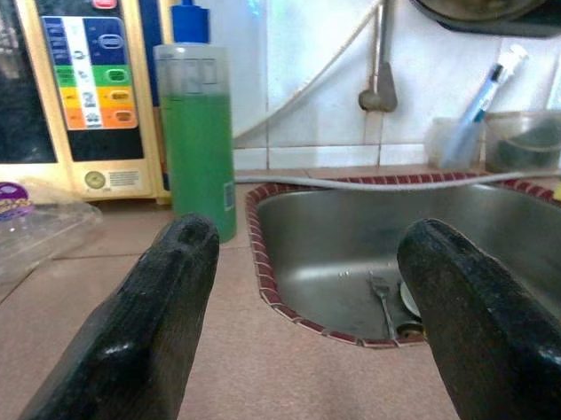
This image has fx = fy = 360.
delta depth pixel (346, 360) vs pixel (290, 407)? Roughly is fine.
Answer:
3 centimeters
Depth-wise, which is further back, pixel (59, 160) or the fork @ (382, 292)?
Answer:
the fork @ (382, 292)
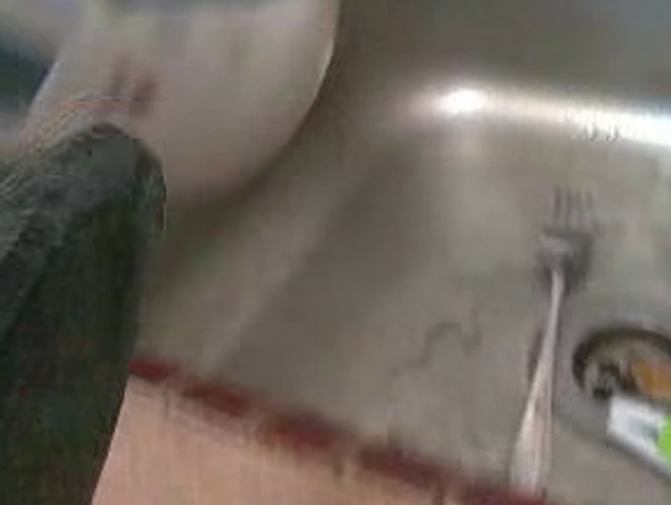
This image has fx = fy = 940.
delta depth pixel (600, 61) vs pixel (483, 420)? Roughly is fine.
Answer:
7 centimeters
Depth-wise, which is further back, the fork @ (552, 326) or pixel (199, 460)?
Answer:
the fork @ (552, 326)
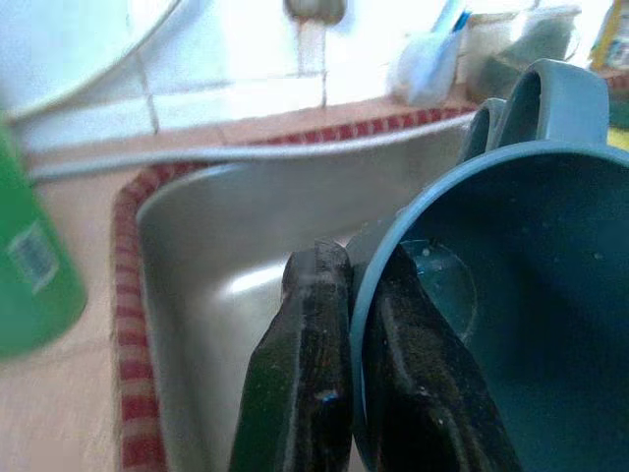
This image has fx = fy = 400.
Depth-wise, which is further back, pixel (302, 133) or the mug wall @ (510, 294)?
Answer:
pixel (302, 133)
